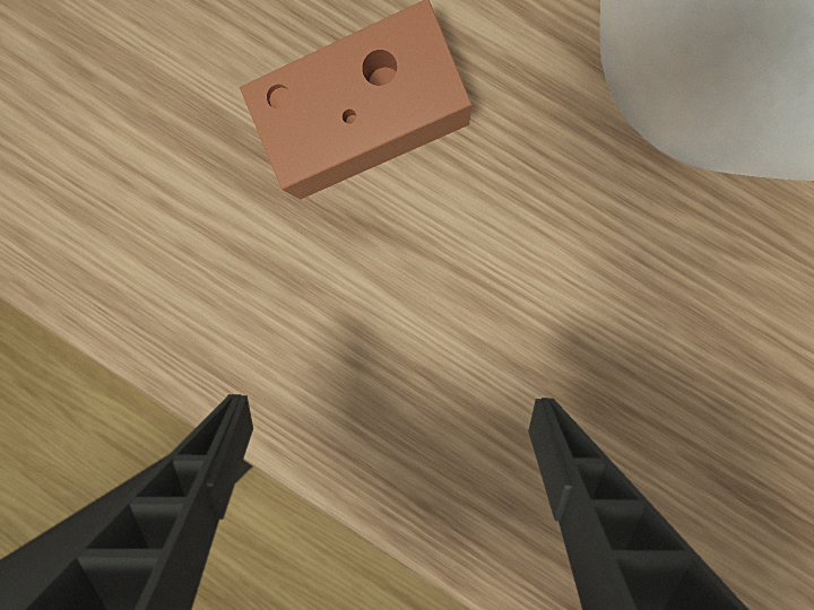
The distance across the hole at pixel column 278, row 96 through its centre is 10 millimeters.
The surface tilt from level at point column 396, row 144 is 89°.
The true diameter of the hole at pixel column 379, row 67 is 14 millimeters.
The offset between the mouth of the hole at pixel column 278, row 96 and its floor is 4 millimeters.
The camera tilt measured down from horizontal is 84°.
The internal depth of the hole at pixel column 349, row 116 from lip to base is 8 millimeters.
